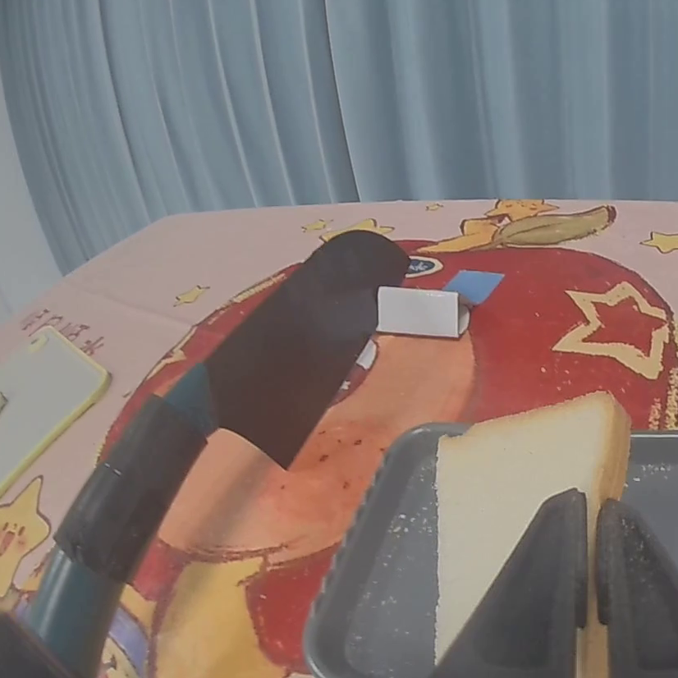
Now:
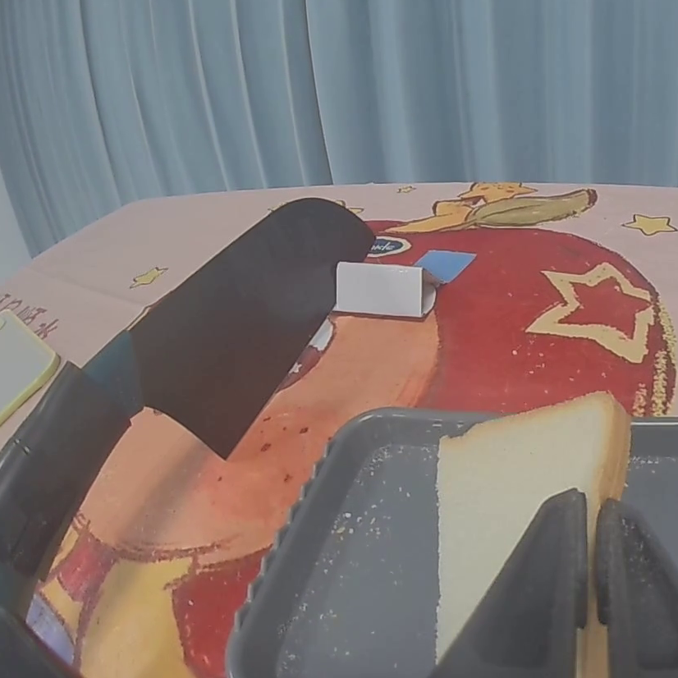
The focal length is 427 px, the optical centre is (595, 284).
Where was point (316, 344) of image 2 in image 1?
[362, 362]
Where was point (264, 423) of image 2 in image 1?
[320, 436]
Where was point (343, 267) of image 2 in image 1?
[384, 291]
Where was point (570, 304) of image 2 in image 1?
[592, 324]
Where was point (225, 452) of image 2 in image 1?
[285, 463]
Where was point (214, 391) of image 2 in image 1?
[275, 410]
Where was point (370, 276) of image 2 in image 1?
[409, 299]
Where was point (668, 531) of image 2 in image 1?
[676, 528]
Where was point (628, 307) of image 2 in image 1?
[645, 325]
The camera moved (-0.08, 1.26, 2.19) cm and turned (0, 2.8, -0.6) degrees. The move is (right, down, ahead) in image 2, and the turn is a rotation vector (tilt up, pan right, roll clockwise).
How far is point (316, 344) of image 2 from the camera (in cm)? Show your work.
Same point in image 1: (362, 362)
Lens distortion: too large to triangulate
Depth by eye ≈ 19.9 cm
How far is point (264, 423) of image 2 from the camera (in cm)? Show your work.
Same point in image 1: (320, 436)
Lens distortion: too large to triangulate
Depth by eye ≈ 15.0 cm
